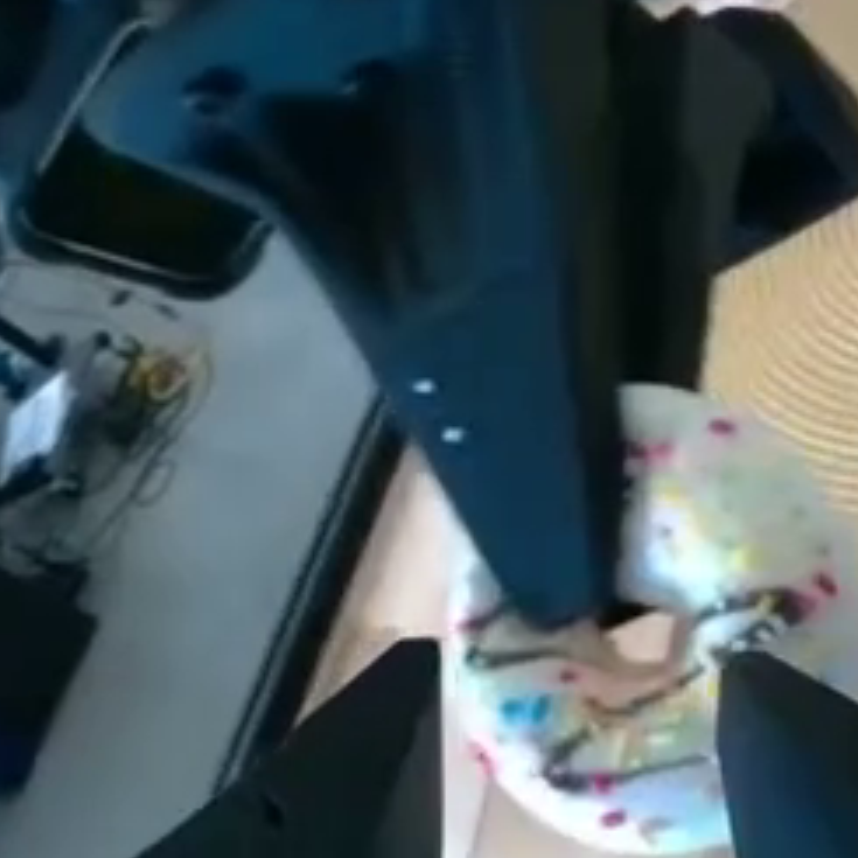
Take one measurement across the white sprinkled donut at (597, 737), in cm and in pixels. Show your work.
Physical span ≈ 4.9 cm
Edge pixels: (508, 793), (807, 473)
Span in pixels = √((807 - 508)² + (793 - 473)²) = 438 px
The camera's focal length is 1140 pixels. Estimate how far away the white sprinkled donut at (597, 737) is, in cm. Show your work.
Distance = focal length · physical span / span in pixels = 1140 · 4.9 / 438 = 12.8 cm
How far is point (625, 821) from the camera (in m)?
0.123
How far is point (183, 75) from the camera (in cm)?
12.7
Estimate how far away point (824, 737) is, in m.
0.086
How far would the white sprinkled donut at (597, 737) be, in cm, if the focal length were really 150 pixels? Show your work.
Distance = focal length · physical span / span in pixels = 150 · 4.9 / 438 = 1.7 cm
